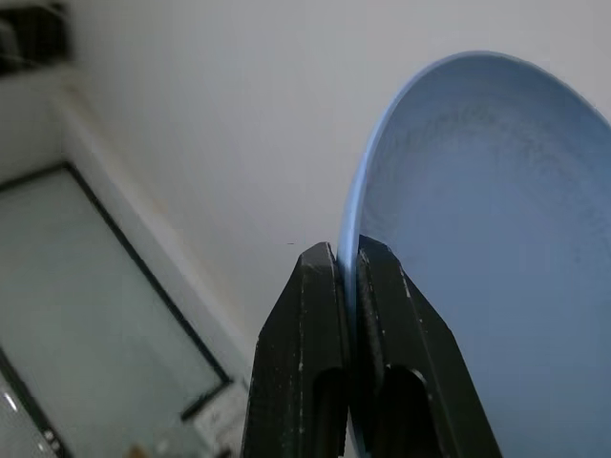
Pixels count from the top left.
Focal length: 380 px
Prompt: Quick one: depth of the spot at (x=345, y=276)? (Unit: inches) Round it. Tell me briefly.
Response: The spot at (x=345, y=276) sits 3in from the camera.

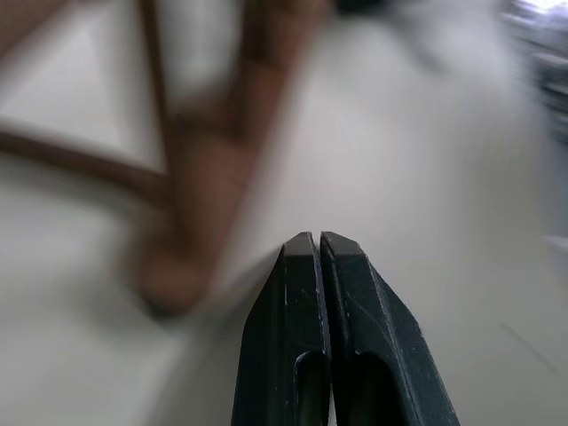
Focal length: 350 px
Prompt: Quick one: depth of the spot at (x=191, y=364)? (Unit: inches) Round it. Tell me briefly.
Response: The spot at (x=191, y=364) sits 3in from the camera.

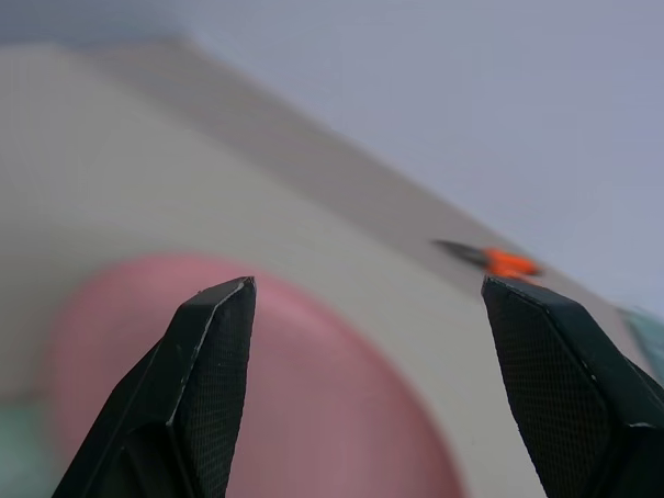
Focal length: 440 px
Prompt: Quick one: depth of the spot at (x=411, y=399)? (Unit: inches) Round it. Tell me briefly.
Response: The spot at (x=411, y=399) sits 10in from the camera.

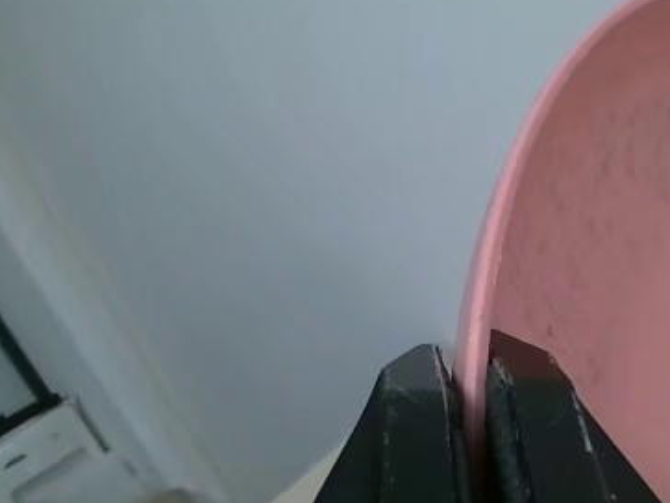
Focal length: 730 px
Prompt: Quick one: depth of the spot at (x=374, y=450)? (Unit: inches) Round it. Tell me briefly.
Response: The spot at (x=374, y=450) sits 3in from the camera.

